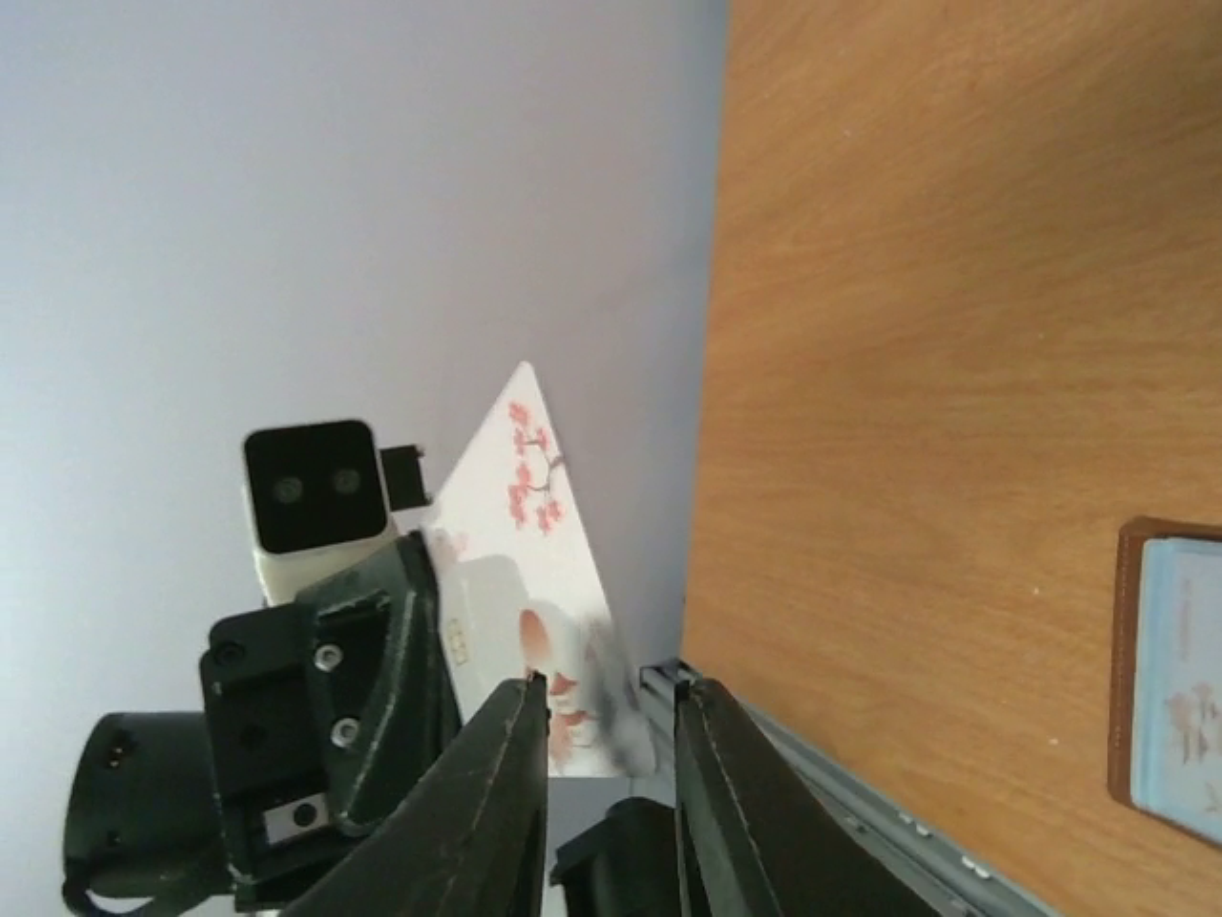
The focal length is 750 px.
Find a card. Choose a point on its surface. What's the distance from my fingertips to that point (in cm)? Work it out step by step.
Where the fingertips would meet: at (610, 719), depth ~ 9.5 cm
Card: at (1177, 679), depth ~ 25.1 cm
Ahead = object depth - fingertip depth = 25.1 - 9.5 = 15.6 cm
Right of the fingertips ~ 19.3 cm
Down from the fingertips ~ 4.3 cm
Total distance = sqrt(ahead**2 + right**2 + down**2) = sqrt(15.6**2 + 19.3**2 + 4.3**2) = 25.2 cm
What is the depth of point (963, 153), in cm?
38.3
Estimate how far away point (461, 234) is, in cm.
67.6
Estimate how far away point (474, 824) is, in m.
0.062
